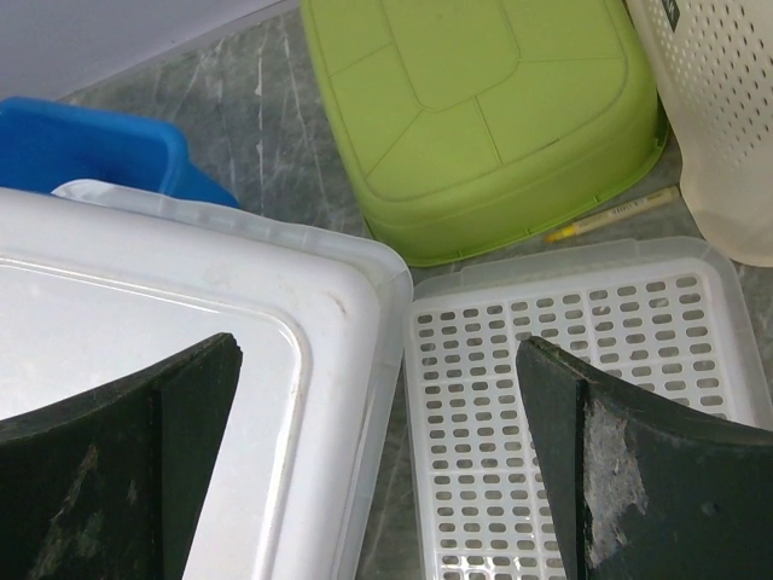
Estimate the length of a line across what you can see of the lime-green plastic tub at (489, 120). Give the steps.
True span ≈ 23.7 cm
Opposite edges: (337, 141), (645, 58)
Span in the image = sqrt((645 - 337)^2 + (141 - 58)^2) = 319 px
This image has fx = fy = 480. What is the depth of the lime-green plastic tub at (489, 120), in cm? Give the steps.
Depth = focal length * true span / span in the image = 480 * 23.7 / 319 = 35.7 cm
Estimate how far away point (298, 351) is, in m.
0.257
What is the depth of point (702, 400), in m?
0.262
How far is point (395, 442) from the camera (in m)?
0.423
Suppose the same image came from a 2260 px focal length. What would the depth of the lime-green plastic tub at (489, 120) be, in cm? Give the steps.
Depth = focal length * true span / span in the image = 2260 * 23.7 / 319 = 167.9 cm
